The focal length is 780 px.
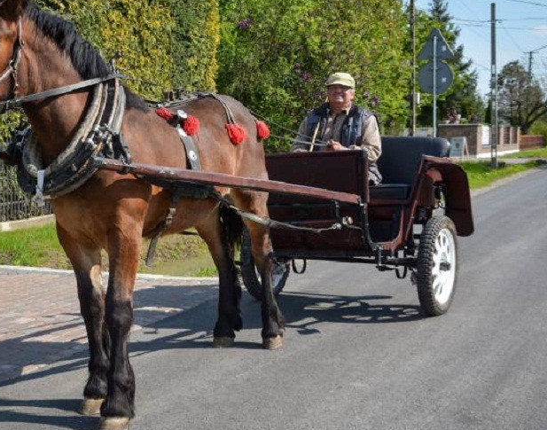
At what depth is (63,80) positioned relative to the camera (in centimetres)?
434

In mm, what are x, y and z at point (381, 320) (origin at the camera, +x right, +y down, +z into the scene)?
(954, 931, 6949)

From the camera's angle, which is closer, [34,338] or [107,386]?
[107,386]

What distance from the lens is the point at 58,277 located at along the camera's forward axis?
895 centimetres

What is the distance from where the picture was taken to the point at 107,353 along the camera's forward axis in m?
4.86

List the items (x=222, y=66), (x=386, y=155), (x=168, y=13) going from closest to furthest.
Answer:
(x=386, y=155), (x=168, y=13), (x=222, y=66)

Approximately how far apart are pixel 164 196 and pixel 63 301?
3.28 m

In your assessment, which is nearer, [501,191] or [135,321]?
[135,321]

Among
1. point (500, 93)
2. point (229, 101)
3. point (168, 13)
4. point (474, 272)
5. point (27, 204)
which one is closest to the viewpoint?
point (229, 101)

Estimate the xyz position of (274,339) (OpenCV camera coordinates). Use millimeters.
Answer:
(6, 953, 6016)

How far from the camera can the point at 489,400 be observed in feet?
15.7

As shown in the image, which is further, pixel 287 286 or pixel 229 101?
pixel 287 286

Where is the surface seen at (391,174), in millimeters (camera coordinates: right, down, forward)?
(1160, -402, 7727)

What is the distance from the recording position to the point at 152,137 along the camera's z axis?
15.6 feet

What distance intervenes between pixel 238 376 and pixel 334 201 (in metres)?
1.82

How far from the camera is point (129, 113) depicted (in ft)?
15.3

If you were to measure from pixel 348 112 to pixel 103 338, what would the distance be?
344 centimetres

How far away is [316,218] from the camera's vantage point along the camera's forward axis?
22.6 feet

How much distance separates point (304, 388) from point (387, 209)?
2.53 metres

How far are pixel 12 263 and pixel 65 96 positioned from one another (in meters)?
6.27

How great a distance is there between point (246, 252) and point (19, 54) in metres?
3.29

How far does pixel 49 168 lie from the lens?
166 inches

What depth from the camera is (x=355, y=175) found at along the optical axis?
6.61 meters
